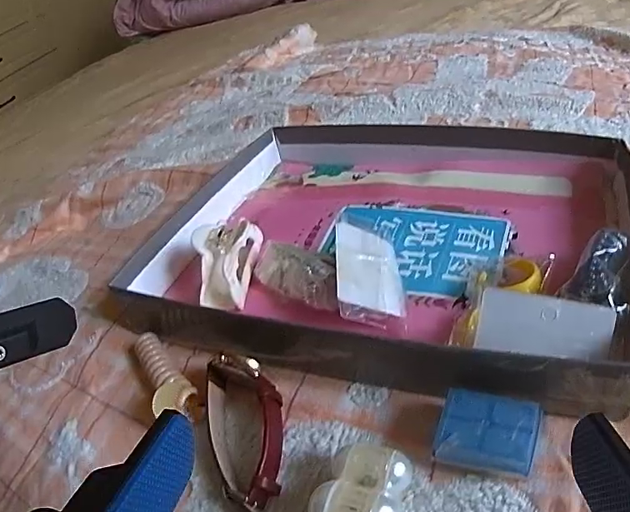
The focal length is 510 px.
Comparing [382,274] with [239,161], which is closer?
[382,274]

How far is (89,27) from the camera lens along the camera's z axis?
2.373 metres

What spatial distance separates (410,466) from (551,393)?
7.0 cm

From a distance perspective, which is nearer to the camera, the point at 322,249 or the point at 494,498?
the point at 494,498

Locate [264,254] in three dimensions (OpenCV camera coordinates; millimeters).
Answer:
(-33, -1, 331)

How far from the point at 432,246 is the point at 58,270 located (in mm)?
319

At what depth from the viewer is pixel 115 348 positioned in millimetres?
318

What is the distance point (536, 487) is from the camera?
18.8 centimetres

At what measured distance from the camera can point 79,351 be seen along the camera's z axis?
0.322m

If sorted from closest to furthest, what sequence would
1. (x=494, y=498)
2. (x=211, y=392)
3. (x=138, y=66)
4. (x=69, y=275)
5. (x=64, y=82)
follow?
(x=494, y=498), (x=211, y=392), (x=69, y=275), (x=138, y=66), (x=64, y=82)

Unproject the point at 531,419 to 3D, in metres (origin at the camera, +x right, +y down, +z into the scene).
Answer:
(0.089, 0.068, 0.191)

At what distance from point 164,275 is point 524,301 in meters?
0.241

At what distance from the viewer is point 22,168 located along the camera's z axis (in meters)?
0.750

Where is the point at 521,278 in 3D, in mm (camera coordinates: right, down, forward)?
(114, 12, 268)

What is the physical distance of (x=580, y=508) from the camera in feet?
0.563

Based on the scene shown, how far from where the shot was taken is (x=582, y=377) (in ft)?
0.615

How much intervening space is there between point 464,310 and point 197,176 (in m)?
0.301

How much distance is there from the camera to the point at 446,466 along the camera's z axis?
8.22 inches

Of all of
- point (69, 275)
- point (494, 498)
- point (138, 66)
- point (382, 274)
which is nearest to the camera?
point (494, 498)

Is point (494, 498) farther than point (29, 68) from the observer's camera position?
No

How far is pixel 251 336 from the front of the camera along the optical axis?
0.869 ft

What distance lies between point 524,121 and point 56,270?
457mm

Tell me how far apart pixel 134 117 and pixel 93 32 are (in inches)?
84.74
